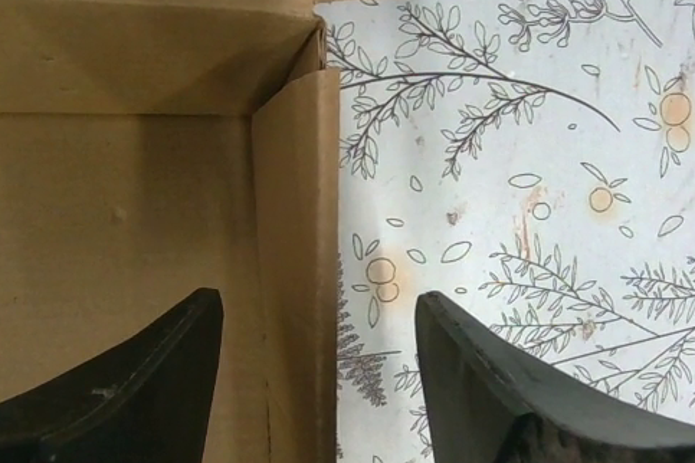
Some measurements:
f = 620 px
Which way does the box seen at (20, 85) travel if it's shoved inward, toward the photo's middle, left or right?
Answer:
right
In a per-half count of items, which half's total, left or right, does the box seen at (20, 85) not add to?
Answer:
right
